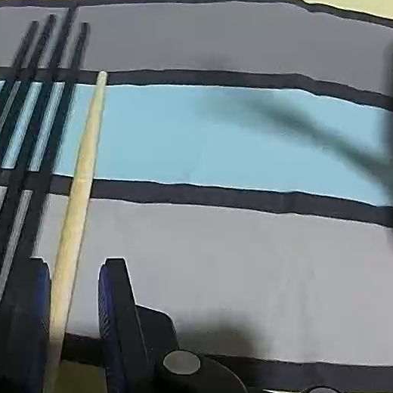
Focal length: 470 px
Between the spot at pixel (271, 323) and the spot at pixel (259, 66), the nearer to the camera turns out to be the spot at pixel (271, 323).
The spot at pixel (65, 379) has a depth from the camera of 112 mm.
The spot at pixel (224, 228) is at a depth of 138 mm.
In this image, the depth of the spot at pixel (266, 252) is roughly 134 mm.
